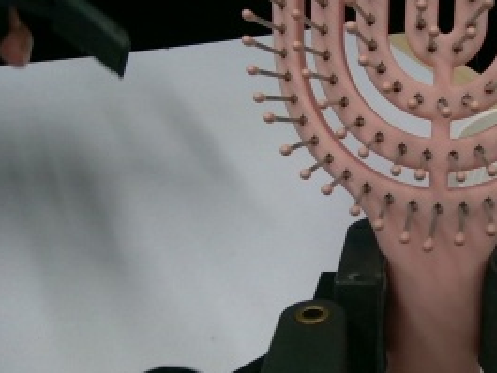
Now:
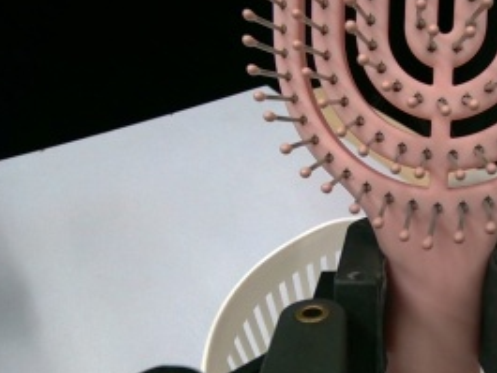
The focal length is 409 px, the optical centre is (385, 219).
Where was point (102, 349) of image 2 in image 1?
[260, 208]
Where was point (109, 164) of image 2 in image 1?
[227, 67]
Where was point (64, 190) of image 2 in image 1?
[192, 83]
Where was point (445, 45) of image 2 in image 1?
moved
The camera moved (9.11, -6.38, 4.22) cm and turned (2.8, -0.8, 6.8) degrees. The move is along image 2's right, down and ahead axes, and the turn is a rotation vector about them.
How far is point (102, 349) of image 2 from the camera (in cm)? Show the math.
Same point in image 1: (260, 208)
Lens distortion: small
With the camera's turn undone = (260, 208) rotated by (-2.8, 0.8, -6.8) degrees = (267, 242)
Shift in x = 267 - 102 = 165 px
Pixels from centre = 267 - 385 = -118 px
Depth = (focal length * move right - pixels from centre * move ahead) / shift = (409 * 9.11 - (-118) * 4.22) / 165 = (3725.99 - (-497.96)) / 165 = 4223.95 / 165 = 25.6 cm
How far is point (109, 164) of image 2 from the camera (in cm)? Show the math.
Same point in image 1: (227, 67)
Lens distortion: small
With the camera's turn undone = (227, 67) rotated by (-2.8, 0.8, -6.8) degrees = (221, 109)
Shift in x = 221 - 109 = 112 px
Pixels from centre = 221 - 385 = -164 px
Depth = (focal length * move right - pixels from centre * move ahead) / shift = (409 * 9.11 - (-164) * 4.22) / 112 = (3725.99 - (-692.08)) / 112 = 4418.07 / 112 = 39.4 cm
